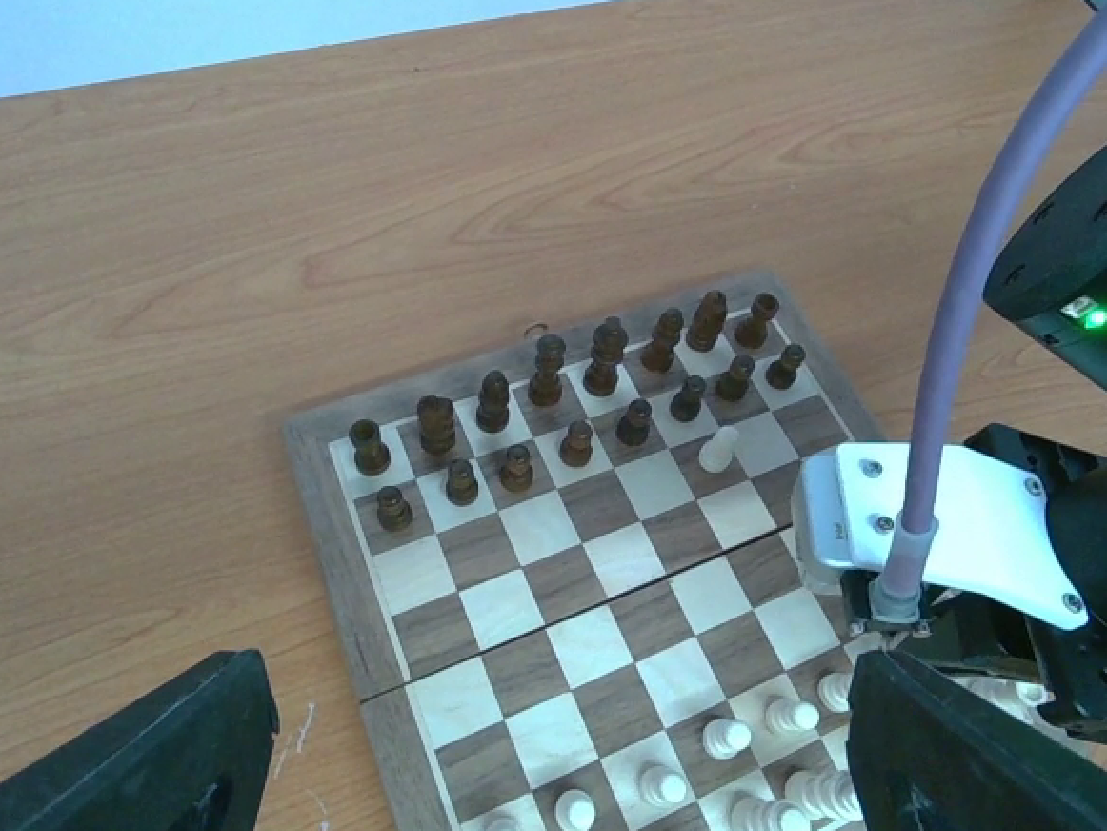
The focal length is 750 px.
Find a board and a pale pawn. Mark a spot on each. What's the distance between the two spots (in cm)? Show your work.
Board: pixel (547, 635), depth: about 32.8 cm
Pale pawn: pixel (724, 738), depth: about 30.5 cm
Gap across the image: about 8.2 cm
Depth gap = 32.8 - 30.5 = 2.3 cm
Total distance = sqrt(gap across the image^2 + depth gap^2) = sqrt(8.2^2 + 2.3^2) = 8.5 cm
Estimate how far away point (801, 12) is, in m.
0.59
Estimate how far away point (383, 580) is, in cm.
33.3
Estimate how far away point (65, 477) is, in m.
0.37
